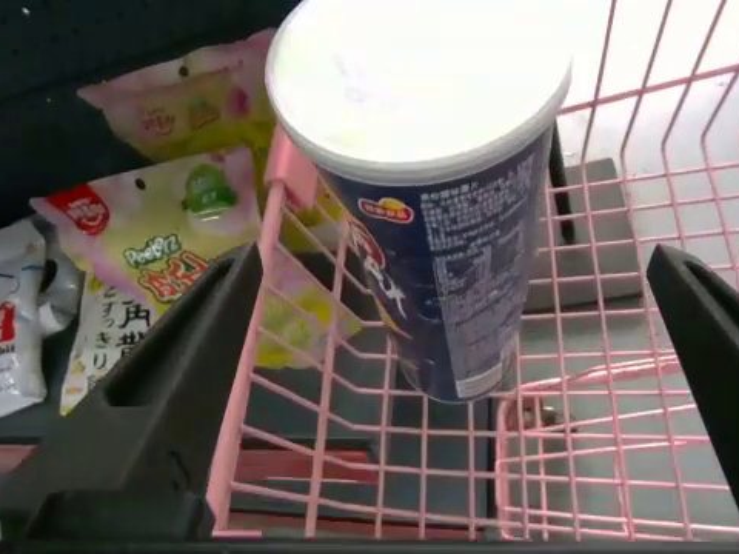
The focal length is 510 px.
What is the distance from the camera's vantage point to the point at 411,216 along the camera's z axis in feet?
0.375

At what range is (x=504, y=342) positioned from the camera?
0.667 feet

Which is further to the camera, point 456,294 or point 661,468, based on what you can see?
point 661,468

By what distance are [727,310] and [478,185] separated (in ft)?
0.175

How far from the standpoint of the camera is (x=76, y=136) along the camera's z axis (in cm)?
43.6

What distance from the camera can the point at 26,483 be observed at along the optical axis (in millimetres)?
66

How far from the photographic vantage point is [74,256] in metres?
0.379

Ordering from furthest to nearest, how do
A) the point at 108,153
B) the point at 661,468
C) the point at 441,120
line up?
1. the point at 661,468
2. the point at 108,153
3. the point at 441,120

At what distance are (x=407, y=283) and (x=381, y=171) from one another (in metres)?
0.055

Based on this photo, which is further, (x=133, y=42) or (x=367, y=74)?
(x=133, y=42)

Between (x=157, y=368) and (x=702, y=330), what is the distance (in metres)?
0.098

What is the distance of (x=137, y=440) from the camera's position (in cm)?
7.1

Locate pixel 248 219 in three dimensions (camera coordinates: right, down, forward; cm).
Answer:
(-7.1, -3.4, 30.8)

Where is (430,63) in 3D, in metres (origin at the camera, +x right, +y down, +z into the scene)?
(0.013, -0.045, 0.107)

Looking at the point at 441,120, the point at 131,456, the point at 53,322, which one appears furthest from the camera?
the point at 53,322

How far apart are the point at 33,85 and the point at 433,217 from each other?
1.316ft

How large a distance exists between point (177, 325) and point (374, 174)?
0.046m

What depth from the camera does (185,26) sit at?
34.6 centimetres

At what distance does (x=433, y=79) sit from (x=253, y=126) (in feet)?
0.979

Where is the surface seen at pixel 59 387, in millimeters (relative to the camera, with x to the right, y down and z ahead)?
(-323, 115, 558)

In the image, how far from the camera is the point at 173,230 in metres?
0.338

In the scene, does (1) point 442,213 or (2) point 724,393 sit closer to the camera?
(2) point 724,393

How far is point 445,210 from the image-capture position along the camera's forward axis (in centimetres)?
11.1
